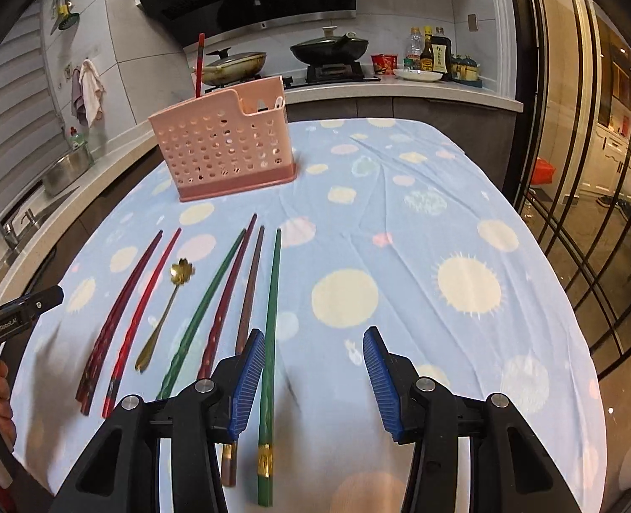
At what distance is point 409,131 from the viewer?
46.8 cm

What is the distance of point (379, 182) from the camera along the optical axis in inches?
12.60

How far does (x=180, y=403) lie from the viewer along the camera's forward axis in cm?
6.3

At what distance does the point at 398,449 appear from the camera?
11.2 centimetres

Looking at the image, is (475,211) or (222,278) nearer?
(222,278)

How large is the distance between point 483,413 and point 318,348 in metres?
0.12

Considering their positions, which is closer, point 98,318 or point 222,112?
point 98,318

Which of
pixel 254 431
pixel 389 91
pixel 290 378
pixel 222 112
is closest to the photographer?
pixel 254 431

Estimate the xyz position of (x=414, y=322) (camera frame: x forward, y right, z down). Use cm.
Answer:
(17.4, 7.2, 4.7)

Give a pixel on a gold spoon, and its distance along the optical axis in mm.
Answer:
(163, 313), 208 mm

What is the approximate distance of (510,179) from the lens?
2.798 feet

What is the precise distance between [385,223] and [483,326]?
5.48 inches

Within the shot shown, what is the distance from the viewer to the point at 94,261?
0.29 metres

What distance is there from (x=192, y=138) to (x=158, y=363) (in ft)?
0.90

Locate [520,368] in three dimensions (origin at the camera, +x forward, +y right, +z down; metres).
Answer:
(0.129, 0.147, 0.076)

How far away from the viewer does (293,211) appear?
0.29 metres

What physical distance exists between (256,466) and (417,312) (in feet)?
0.50

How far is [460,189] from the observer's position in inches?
11.66

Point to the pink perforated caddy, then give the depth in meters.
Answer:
(224,149), 0.307 meters
